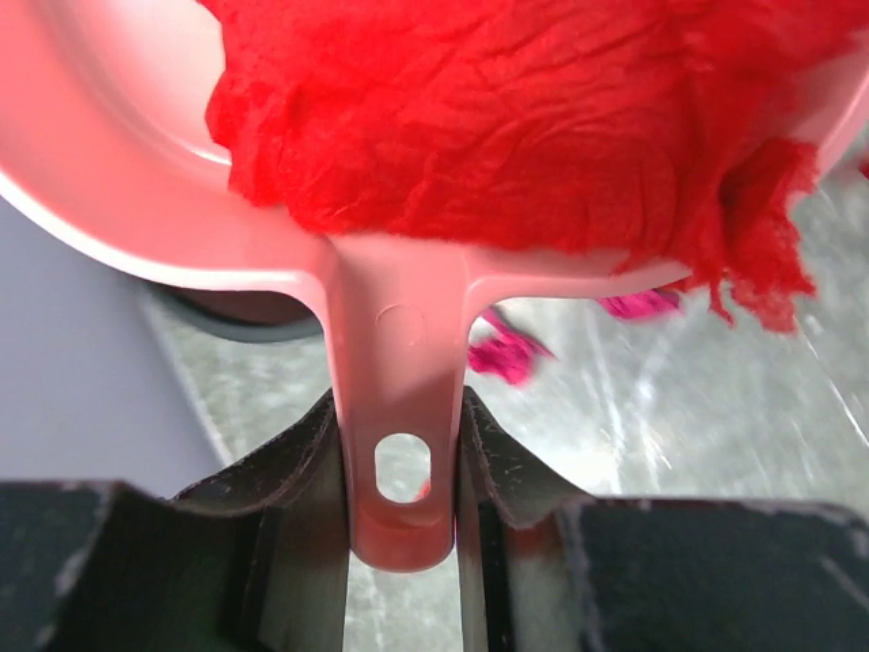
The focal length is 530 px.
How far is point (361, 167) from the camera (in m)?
0.094
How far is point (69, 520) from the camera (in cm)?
3.4
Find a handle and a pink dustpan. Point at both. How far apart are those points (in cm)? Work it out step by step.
Handle: at (397, 325), depth: about 10.6 cm
Pink dustpan: at (110, 162), depth: about 9.9 cm
Difference across the image: about 6.2 cm
Depth difference = 10.6 - 9.9 = 0.7 cm
Distance = sqrt(difference across the image^2 + depth difference^2) = sqrt(6.2^2 + 0.7^2) = 6.2 cm
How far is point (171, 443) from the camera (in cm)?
53.9
